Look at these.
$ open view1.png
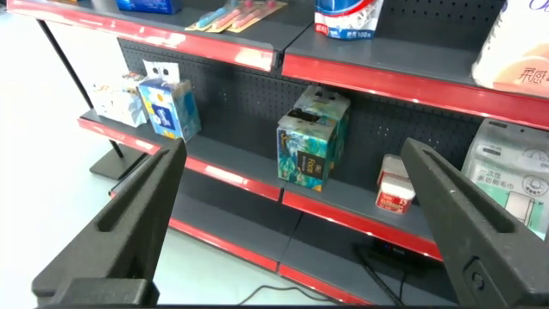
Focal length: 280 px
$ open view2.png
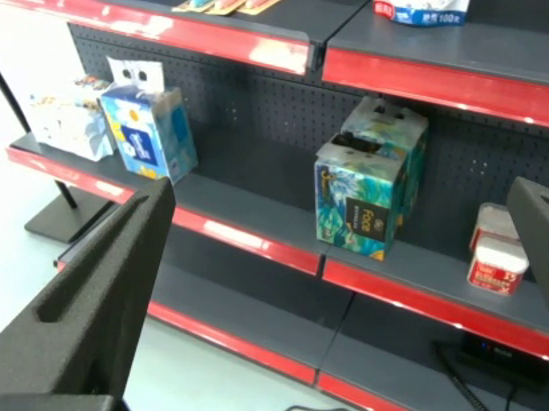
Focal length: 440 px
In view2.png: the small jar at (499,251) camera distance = 67.3 centimetres.
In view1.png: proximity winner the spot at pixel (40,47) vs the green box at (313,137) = The green box at (313,137).
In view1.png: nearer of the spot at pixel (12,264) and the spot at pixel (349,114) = The spot at pixel (349,114).
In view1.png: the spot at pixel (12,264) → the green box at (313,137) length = 138.9 centimetres.
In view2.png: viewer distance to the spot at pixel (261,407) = 107.2 centimetres.
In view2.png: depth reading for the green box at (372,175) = 66.0 centimetres.
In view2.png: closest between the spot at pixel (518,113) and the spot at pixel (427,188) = The spot at pixel (518,113).
